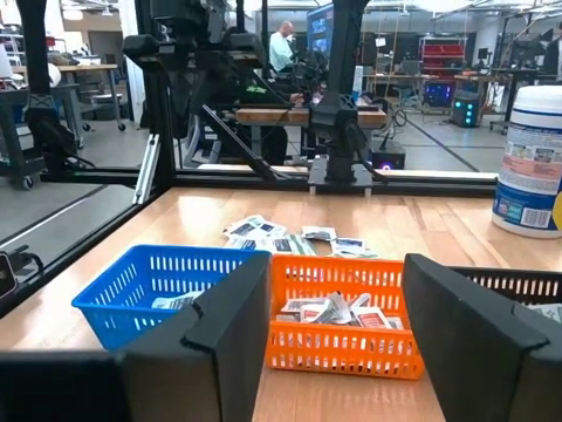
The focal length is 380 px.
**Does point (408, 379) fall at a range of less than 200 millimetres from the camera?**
No

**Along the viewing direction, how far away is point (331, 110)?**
Approximately 682 millimetres

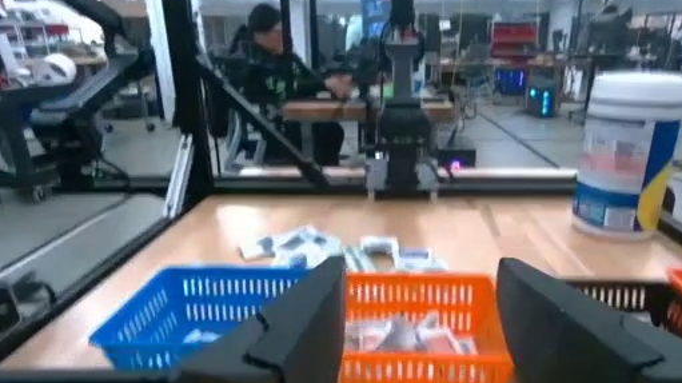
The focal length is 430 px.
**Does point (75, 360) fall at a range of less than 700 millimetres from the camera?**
Yes

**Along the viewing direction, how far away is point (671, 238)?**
Approximately 545 millimetres

